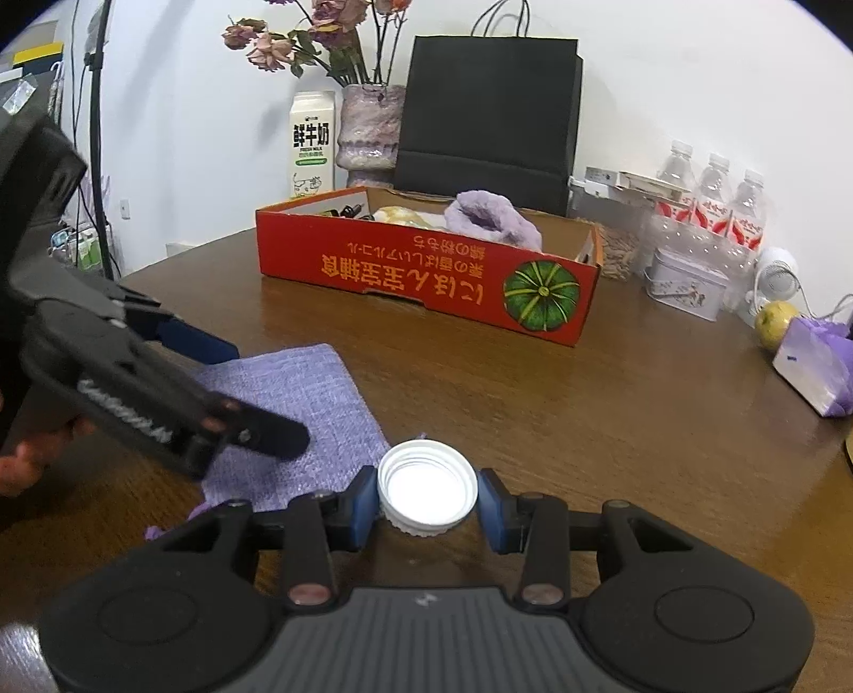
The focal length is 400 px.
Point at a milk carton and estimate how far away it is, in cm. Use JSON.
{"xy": [312, 144], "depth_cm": 53.6}
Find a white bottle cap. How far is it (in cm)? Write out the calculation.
Location: (427, 488)
Endpoints: (419, 439), (436, 535)
Size in the image = sqrt((436 - 419)^2 + (535 - 439)^2) = 97 px
True size: about 3.7 cm
Depth = focal length * true size / size in the image = 400 * 3.7 / 97 = 15.3 cm
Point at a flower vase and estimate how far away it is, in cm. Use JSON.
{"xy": [368, 128], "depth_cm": 51.8}
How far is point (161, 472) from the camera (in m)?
0.167
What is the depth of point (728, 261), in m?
0.437
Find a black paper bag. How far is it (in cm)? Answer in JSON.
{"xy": [491, 107], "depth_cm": 44.2}
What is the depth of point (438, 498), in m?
0.139
